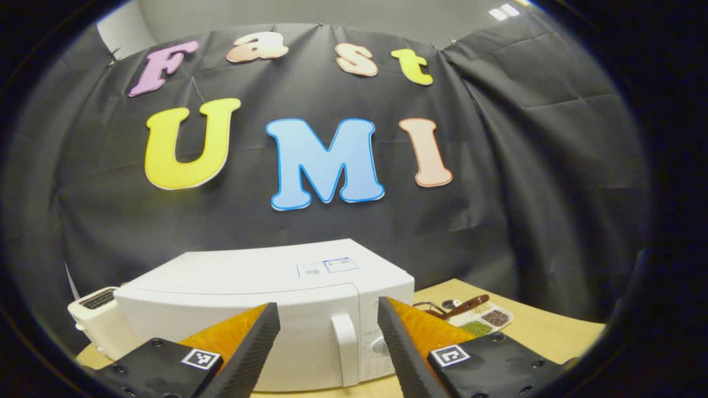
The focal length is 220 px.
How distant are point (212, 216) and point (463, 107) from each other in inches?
48.22

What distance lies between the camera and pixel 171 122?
47.4 cm

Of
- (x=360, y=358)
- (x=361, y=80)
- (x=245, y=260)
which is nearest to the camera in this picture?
(x=360, y=358)

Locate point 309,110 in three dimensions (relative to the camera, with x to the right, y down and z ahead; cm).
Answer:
(-14.2, -34.0, 66.8)

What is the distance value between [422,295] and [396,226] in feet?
0.888

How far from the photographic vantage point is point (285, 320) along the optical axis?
7.71 inches

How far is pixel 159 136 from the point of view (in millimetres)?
454

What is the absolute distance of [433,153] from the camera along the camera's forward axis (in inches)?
31.86

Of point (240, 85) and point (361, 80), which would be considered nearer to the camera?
point (240, 85)

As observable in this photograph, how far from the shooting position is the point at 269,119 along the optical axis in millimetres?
613

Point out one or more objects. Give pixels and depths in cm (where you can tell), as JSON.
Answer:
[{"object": "microwave oven", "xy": [303, 337], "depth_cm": 20.2}, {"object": "dark spoon-like utensil", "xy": [465, 305], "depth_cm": 29.9}, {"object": "cream toaster", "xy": [95, 317]}]

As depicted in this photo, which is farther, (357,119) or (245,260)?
(357,119)

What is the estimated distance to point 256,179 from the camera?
57.5cm

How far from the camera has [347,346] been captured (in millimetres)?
190

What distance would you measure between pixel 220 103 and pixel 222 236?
48.5cm

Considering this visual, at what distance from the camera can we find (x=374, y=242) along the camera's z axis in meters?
0.663

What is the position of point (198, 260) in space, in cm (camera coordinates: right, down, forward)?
(-30.2, 13.7, 33.2)

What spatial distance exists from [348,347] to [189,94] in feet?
2.940
